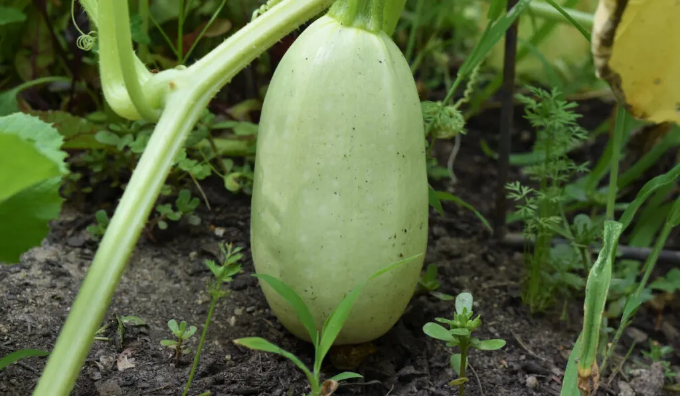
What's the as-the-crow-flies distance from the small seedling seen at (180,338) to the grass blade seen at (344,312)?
13.0 cm
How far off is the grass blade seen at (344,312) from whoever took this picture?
59.1 cm
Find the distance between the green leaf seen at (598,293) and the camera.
57.1 cm
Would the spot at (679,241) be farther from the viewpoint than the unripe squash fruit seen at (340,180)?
Yes
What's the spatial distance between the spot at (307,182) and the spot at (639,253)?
33.3 cm
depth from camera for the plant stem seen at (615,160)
67.5 cm
